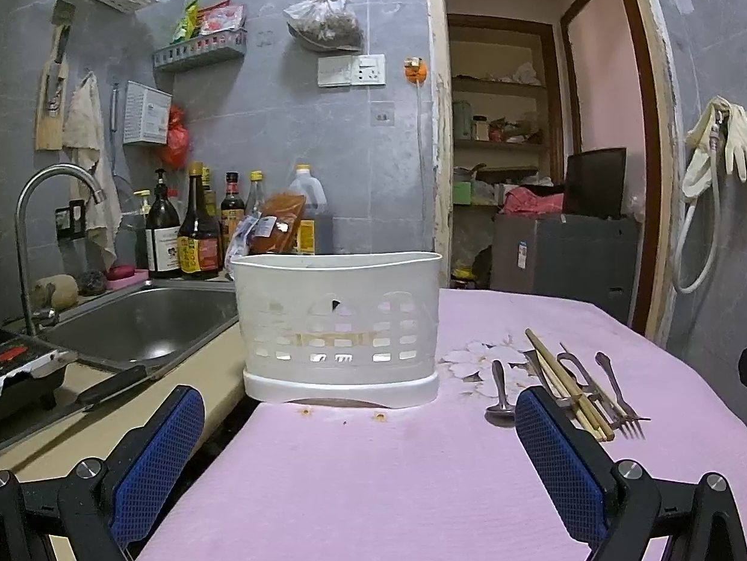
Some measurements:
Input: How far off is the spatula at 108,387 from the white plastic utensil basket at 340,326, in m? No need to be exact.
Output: Approx. 0.22 m.
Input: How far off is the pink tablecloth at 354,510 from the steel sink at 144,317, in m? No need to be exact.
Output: Approx. 0.69 m.
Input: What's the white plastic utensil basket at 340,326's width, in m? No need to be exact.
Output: Approx. 0.18 m.
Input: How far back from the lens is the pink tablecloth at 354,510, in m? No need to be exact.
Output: Approx. 0.20 m.
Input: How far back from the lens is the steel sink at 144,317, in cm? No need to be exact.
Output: Approx. 71 cm.
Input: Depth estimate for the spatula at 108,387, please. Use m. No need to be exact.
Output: Approx. 0.27 m.
